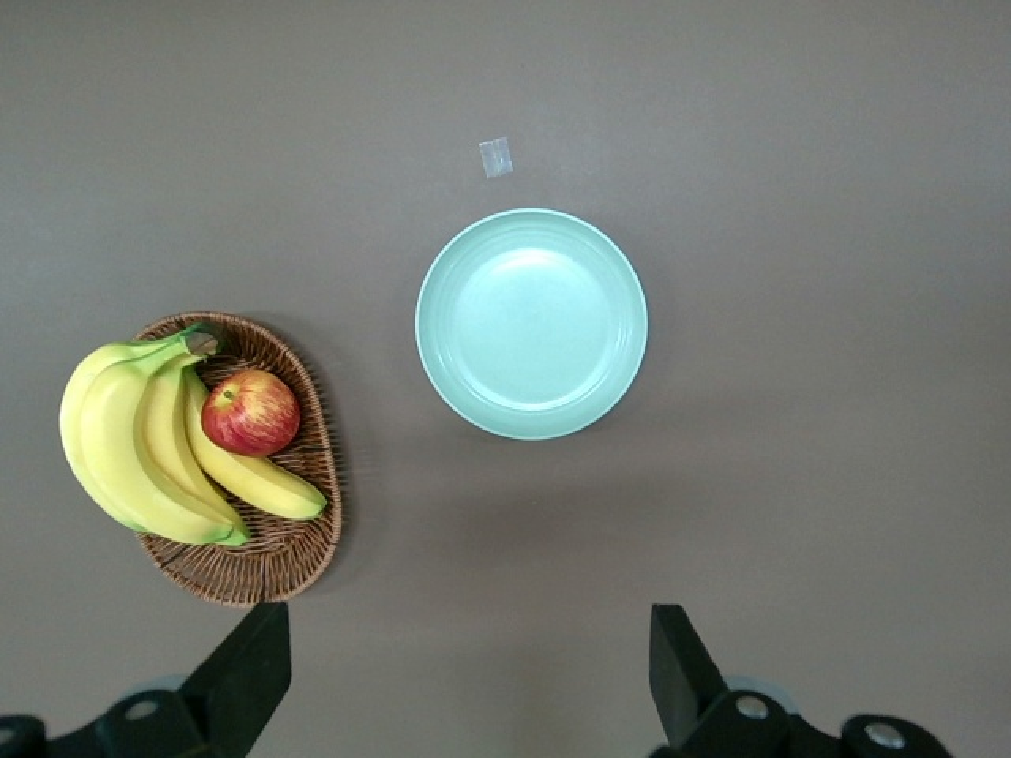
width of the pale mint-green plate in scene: 197 mm
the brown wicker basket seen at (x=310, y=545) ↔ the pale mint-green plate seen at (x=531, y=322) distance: 294 mm
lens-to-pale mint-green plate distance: 541 mm
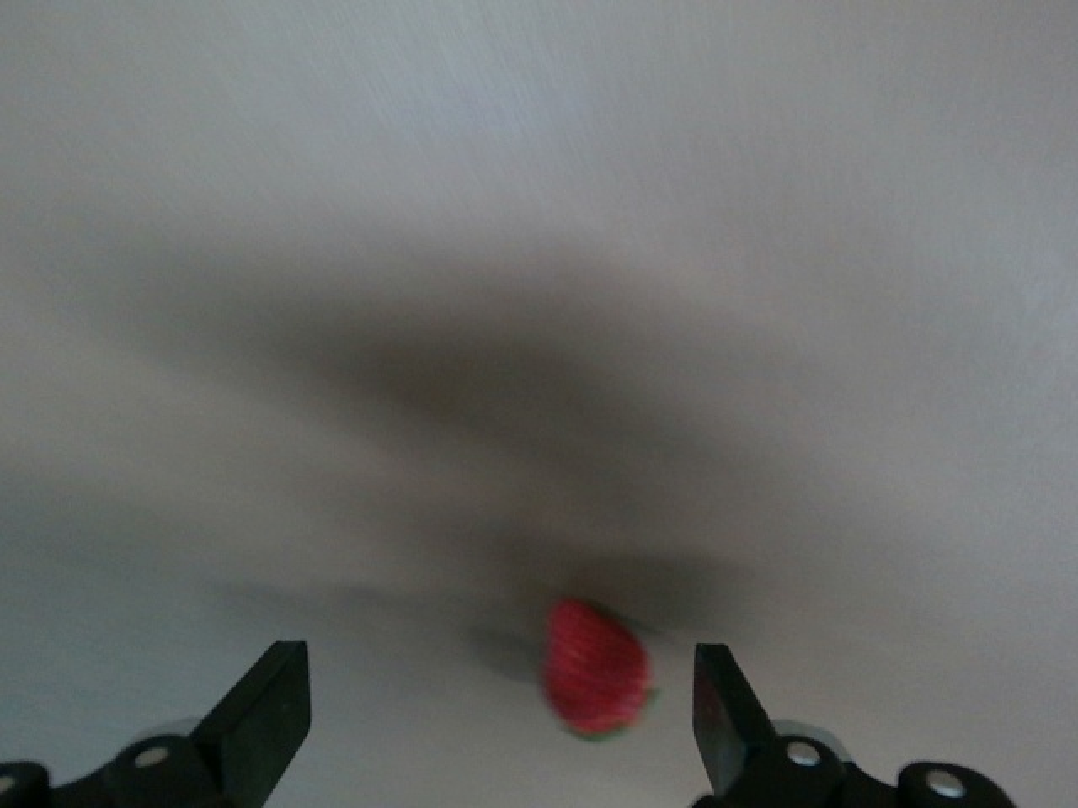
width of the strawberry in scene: 31 mm
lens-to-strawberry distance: 183 mm
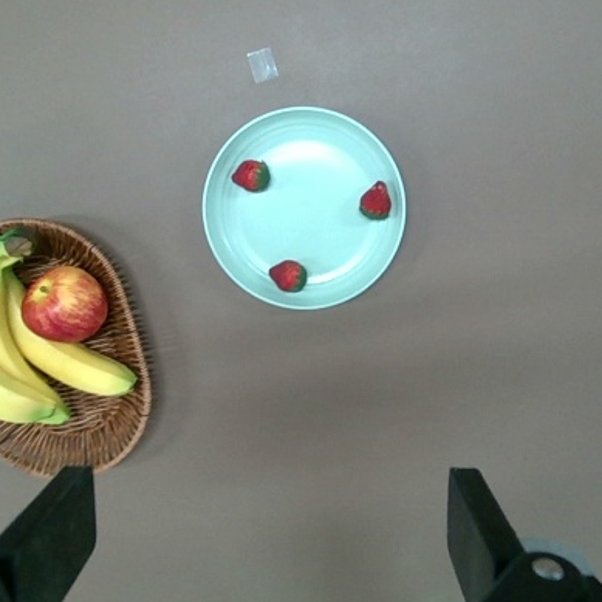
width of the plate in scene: 199 mm
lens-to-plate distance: 602 mm
